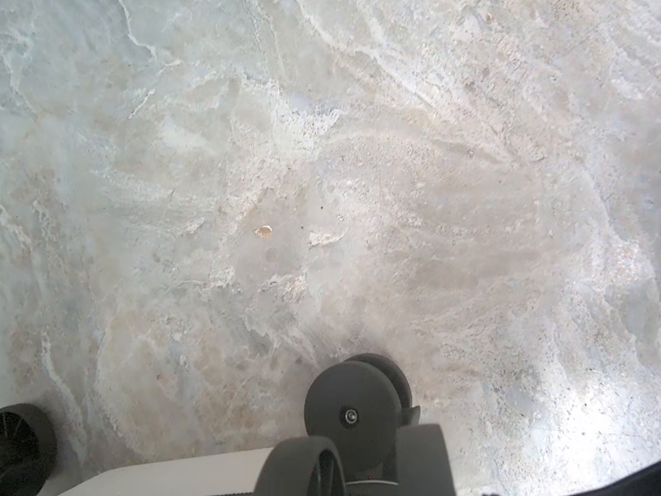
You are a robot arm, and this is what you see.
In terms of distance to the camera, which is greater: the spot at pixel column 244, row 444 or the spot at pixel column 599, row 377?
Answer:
The spot at pixel column 244, row 444
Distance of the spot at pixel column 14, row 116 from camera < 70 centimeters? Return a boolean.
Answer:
True
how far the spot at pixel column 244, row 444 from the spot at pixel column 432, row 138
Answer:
22.8 centimeters
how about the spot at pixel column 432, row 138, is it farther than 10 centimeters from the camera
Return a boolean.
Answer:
True
